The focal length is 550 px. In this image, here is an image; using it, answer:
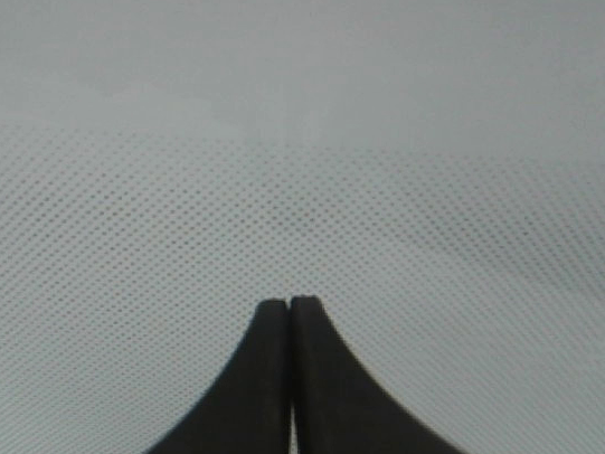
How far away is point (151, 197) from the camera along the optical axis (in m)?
0.23

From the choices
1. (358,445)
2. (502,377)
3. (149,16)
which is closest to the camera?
(358,445)

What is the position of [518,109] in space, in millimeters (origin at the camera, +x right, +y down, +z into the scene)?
(89, -49, 228)

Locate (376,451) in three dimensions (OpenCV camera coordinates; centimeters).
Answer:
(0.9, 2.6, 6.6)

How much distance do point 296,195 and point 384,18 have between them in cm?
7.9

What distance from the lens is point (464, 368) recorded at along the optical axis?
0.879 ft

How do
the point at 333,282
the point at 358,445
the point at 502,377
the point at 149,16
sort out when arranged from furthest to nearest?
1. the point at 502,377
2. the point at 333,282
3. the point at 149,16
4. the point at 358,445

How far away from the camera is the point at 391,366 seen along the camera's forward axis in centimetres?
26.6

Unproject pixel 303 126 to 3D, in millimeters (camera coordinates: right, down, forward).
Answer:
(0, -42, 227)

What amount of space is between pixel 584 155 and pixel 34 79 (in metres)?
0.23

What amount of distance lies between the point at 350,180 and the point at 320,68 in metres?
0.05

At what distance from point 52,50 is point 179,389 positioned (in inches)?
6.20

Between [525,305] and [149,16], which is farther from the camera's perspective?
[525,305]

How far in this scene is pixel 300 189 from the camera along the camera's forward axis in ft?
0.77

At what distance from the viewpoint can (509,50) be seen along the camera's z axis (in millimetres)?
222

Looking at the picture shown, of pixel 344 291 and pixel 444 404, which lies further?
pixel 444 404

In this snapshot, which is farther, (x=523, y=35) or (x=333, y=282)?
(x=333, y=282)

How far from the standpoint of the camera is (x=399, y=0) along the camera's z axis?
21.5 centimetres

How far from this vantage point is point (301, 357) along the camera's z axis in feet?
0.30

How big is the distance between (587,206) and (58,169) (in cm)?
22.5

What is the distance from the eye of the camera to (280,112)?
22.5 centimetres

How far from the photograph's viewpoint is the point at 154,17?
21.5cm

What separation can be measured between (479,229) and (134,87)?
15.8 cm
